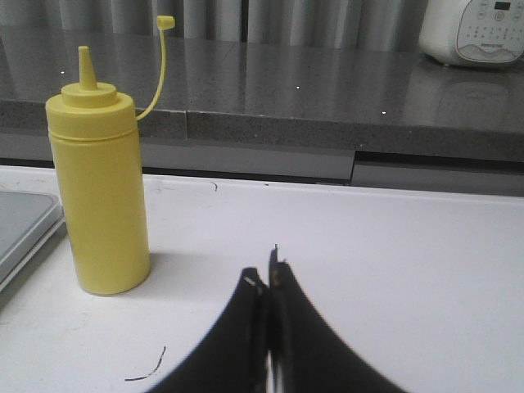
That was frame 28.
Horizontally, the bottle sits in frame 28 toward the left.
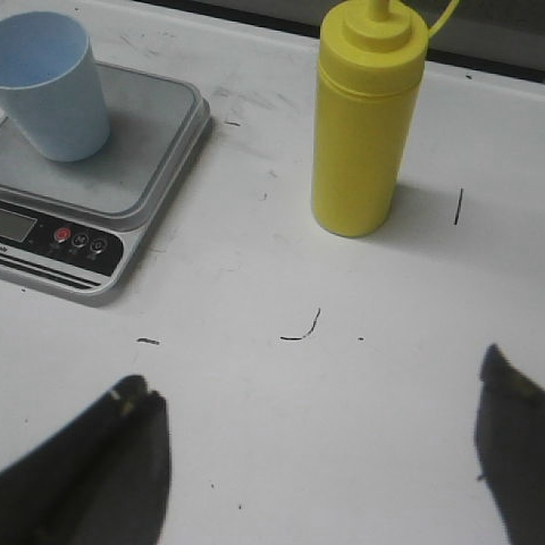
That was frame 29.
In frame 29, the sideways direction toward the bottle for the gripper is right.
